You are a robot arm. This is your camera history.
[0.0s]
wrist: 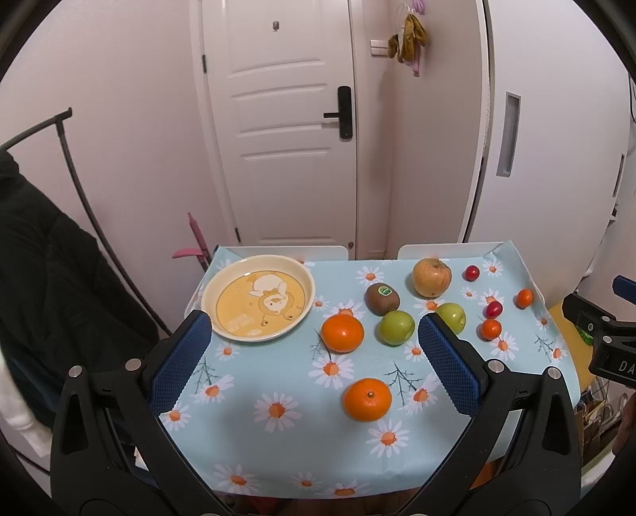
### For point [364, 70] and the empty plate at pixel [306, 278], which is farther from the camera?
Point [364, 70].

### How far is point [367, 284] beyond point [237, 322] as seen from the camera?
6.5 cm.

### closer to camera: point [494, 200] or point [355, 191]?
Point [494, 200].

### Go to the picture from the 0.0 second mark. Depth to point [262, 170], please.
128.9 cm.

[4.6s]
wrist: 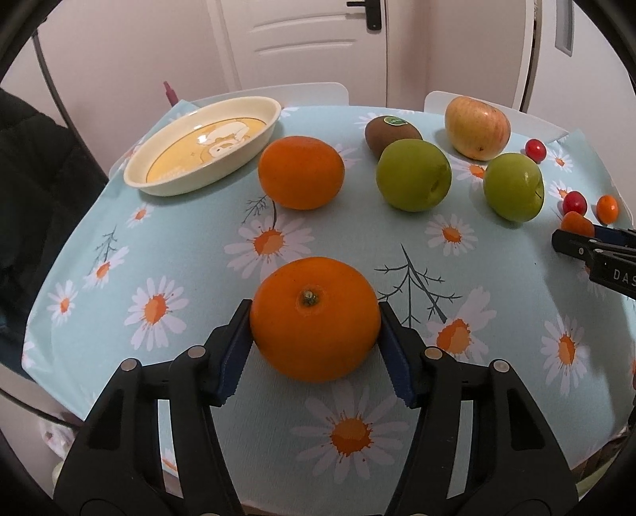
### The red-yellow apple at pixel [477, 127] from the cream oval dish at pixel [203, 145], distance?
30.6 cm.

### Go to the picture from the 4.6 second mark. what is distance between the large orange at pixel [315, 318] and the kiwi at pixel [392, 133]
16.8 cm.

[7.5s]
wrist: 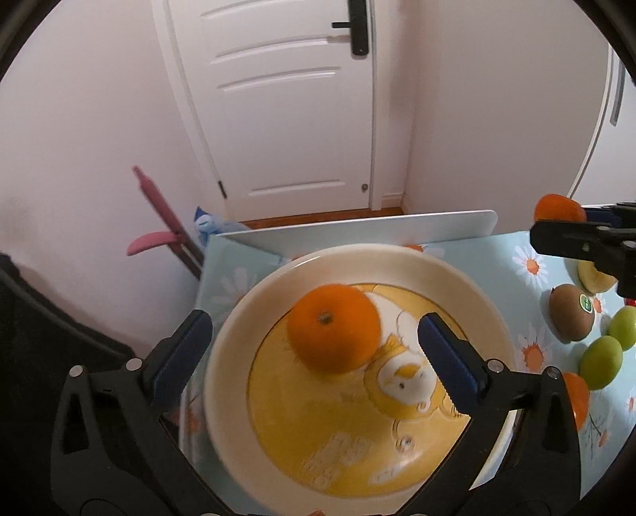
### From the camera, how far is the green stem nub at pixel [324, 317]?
13.1 cm.

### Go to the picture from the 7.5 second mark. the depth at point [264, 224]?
133.1 cm.

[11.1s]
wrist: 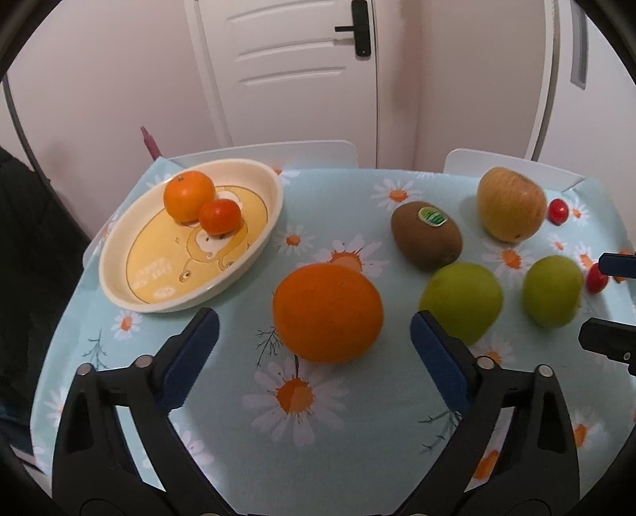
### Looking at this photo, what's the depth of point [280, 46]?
79.0 cm.

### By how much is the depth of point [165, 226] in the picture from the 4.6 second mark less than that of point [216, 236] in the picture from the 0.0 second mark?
117.3 cm.

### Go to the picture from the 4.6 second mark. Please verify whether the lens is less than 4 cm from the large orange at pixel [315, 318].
Nope.

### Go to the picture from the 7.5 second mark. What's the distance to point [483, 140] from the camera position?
51.3 cm.

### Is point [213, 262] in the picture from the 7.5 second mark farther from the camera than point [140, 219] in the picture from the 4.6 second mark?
Nope.

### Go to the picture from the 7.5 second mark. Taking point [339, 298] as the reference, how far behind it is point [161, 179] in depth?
59.7 cm.

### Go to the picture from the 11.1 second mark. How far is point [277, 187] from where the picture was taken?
20.7 cm.

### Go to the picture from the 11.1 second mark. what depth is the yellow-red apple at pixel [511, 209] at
14.7 cm.

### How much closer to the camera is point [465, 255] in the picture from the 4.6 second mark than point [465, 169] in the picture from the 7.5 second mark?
50.2 cm.

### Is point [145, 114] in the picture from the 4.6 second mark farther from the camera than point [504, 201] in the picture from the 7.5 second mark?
Yep.

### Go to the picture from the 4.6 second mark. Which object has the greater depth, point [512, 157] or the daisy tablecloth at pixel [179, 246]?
The daisy tablecloth at pixel [179, 246].

